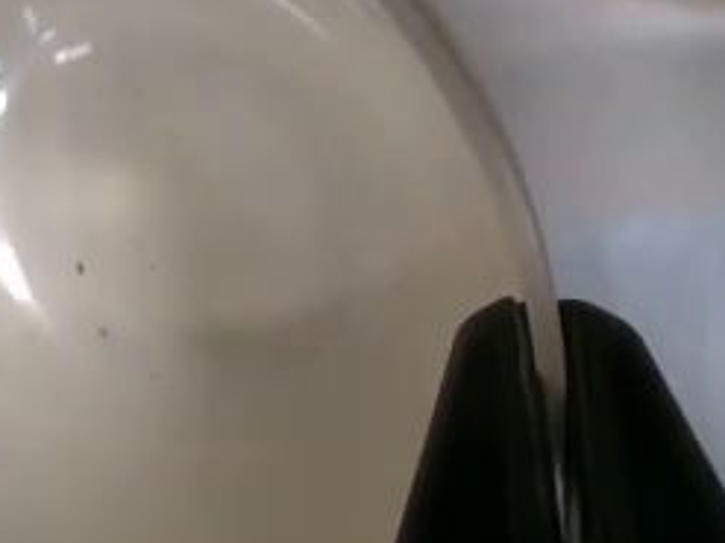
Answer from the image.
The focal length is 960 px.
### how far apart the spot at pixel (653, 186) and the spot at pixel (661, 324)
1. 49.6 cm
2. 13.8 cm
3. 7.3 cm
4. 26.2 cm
2. 13.8 cm

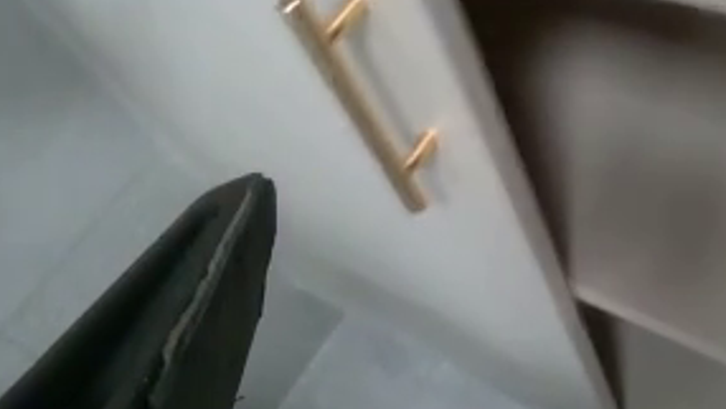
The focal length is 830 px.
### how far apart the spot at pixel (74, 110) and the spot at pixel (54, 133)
2.4 cm

